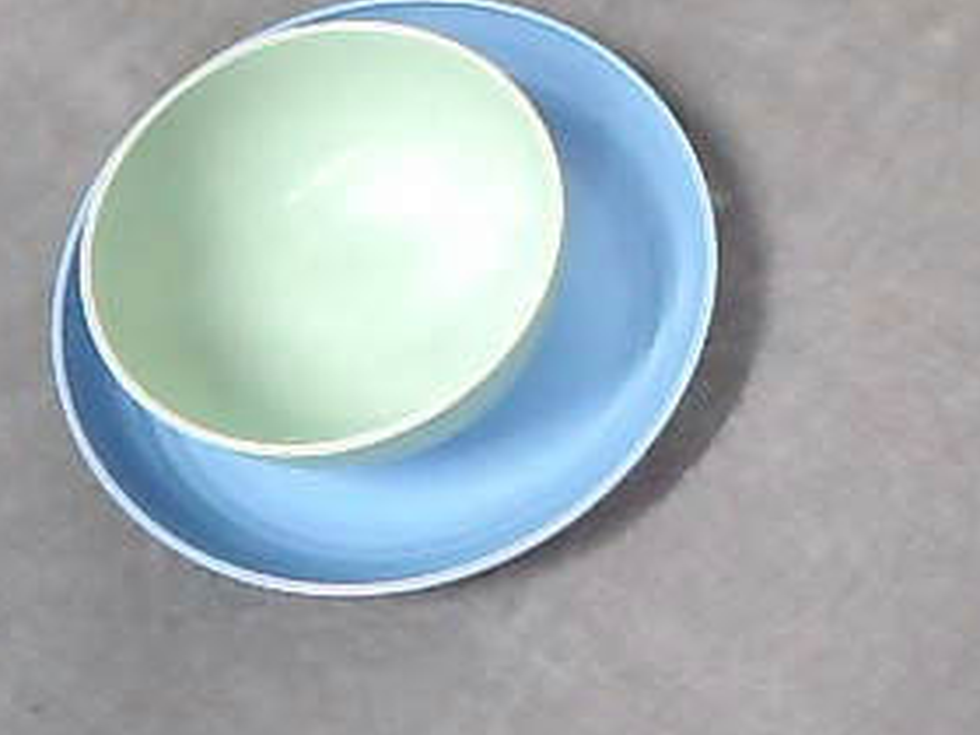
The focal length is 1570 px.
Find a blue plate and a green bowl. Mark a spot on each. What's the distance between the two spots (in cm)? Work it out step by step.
Blue plate: pixel (327, 530), depth ≈ 46.3 cm
Green bowl: pixel (320, 225), depth ≈ 49.1 cm
Offset in the image plane ≈ 9.5 cm
Depth offset = 49.1 − 46.3 = 2.8 cm
Total distance = √(offset in the image plane² + depth offset²) = √(9.5² + 2.8²) = 9.9 cm
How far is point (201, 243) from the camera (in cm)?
47.4
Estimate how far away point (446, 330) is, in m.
0.480
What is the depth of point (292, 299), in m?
0.486
